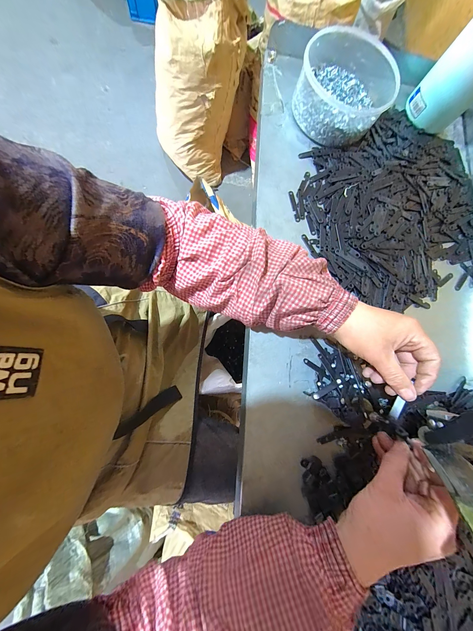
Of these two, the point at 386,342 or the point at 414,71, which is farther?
the point at 414,71

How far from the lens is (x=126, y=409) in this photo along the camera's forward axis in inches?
15.21

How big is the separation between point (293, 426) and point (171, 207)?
1.019 feet

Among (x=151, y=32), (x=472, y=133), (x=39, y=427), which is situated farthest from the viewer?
(x=151, y=32)

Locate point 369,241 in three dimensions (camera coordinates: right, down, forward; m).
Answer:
(0.199, -0.111, 0.348)

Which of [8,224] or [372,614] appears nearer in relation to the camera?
[8,224]

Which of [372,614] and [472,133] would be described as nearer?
[372,614]

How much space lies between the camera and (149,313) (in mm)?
497

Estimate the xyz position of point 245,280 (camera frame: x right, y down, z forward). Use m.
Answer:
(0.011, -0.041, 0.268)

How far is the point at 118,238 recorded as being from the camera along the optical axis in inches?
8.37

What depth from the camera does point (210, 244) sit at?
0.258m

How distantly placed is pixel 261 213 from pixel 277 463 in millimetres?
350

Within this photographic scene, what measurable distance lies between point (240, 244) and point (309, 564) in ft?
1.043

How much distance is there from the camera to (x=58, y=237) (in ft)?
0.580

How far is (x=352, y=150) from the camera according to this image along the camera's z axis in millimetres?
384

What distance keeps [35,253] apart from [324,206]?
37.1cm

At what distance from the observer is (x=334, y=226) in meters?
0.355

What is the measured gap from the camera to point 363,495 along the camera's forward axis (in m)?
0.231

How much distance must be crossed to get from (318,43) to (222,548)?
681 millimetres

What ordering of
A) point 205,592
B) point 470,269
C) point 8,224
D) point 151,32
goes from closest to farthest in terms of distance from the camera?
point 8,224 < point 205,592 < point 470,269 < point 151,32

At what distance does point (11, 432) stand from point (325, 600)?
287 mm

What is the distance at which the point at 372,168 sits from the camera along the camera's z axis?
38.0 centimetres

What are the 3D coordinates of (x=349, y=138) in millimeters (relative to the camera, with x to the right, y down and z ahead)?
(182, -285, 372)
